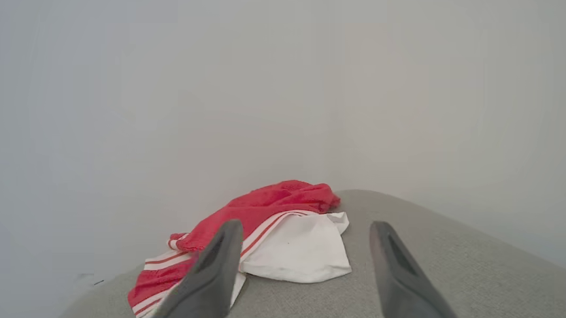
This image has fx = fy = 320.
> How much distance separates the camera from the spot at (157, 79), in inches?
approx. 29.6 in
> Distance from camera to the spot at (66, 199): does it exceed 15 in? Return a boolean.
true
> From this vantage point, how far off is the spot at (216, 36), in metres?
approx. 0.775 m
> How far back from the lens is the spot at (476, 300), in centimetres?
approx. 28.8 cm
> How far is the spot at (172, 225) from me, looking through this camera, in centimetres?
approx. 84.4 cm
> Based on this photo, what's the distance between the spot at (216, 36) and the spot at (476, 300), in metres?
approx. 0.725 m
